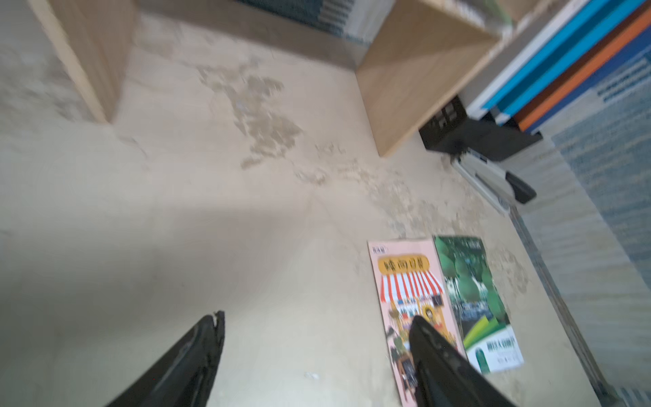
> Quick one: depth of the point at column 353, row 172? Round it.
35 cm
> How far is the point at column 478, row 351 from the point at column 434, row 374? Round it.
32 cm
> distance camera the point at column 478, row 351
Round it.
31 cm
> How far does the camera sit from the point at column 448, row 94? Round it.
28 cm
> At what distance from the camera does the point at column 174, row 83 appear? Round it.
30 cm
